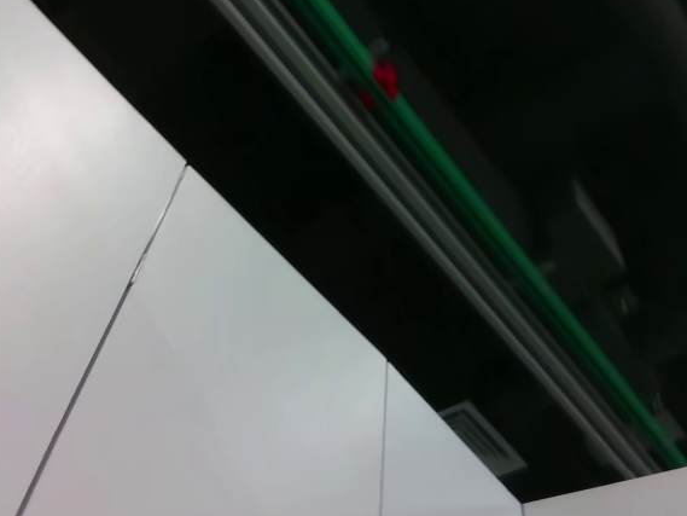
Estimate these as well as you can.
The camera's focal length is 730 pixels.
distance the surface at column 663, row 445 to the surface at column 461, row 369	2.7 ft
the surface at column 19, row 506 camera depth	1.7 ft
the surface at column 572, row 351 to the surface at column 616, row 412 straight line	1.2 ft
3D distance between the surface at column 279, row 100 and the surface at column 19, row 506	6.3 ft
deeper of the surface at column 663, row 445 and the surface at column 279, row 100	The surface at column 663, row 445
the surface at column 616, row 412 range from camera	9.5 ft
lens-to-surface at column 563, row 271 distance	8.9 ft
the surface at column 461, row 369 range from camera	9.9 ft
